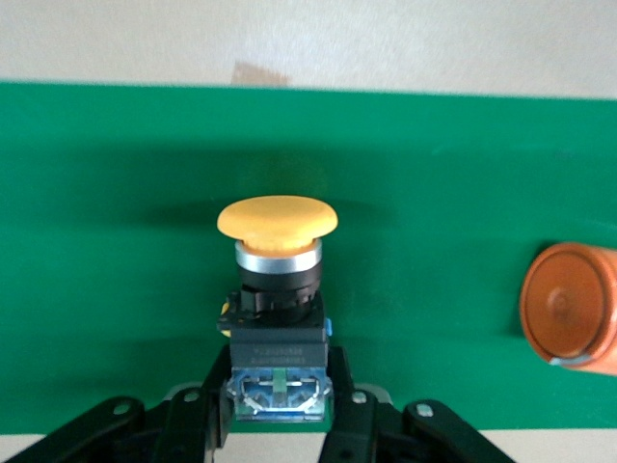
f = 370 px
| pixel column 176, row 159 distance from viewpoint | 13.1 cm |
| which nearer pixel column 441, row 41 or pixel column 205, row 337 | pixel column 205, row 337 |
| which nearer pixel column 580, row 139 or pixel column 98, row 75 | pixel column 580, row 139 |
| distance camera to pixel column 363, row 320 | 15.3 cm |
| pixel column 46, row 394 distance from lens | 16.6 cm |
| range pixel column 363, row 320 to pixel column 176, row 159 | 9.5 cm |
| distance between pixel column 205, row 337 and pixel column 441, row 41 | 18.0 cm |
